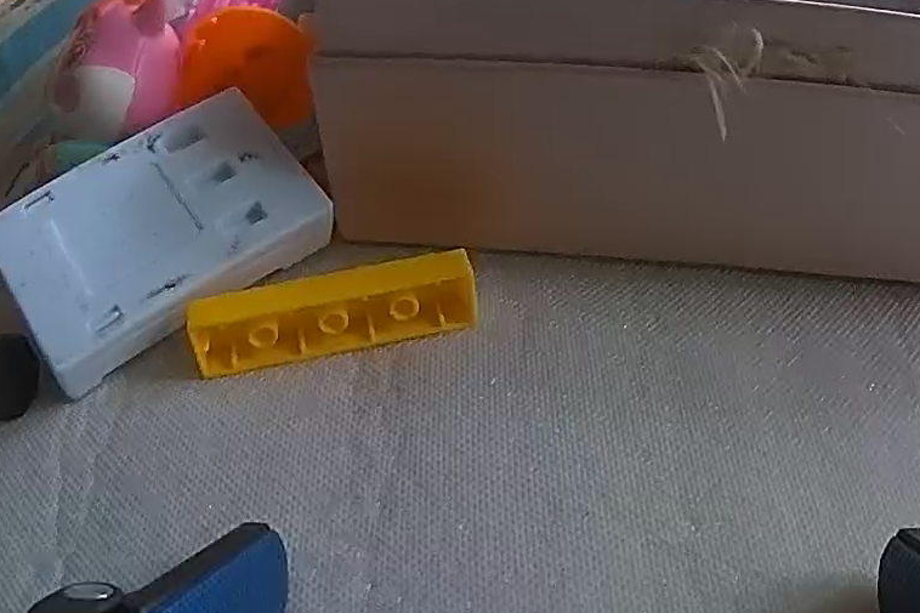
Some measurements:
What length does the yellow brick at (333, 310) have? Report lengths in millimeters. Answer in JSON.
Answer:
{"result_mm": 64}
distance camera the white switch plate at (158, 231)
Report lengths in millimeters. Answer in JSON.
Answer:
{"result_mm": 188}
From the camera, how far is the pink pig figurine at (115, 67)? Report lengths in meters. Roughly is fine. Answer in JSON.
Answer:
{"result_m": 0.20}
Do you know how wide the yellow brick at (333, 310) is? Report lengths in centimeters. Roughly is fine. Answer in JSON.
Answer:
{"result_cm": 2}
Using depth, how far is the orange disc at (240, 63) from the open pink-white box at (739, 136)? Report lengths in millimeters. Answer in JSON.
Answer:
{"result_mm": 127}
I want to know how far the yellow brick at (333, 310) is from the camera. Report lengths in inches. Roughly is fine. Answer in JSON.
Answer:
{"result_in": 7}
